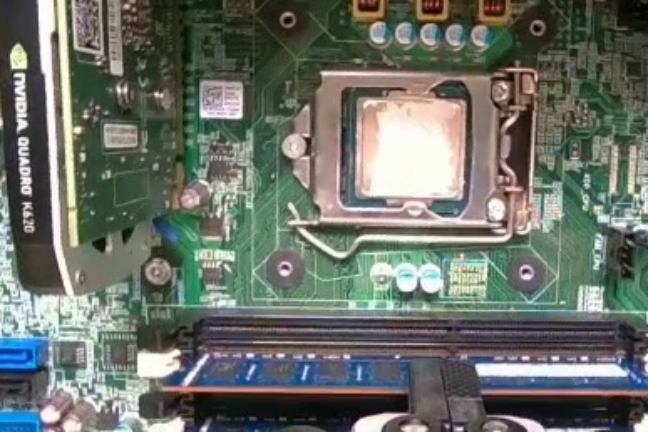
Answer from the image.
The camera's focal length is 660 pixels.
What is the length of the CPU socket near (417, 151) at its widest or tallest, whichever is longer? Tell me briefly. About 73 mm, I think.
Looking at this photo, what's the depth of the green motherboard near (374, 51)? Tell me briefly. The green motherboard near (374, 51) sits about 199 mm away.
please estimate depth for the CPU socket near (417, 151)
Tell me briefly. 198 mm from the camera.
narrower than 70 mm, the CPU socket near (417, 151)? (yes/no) yes
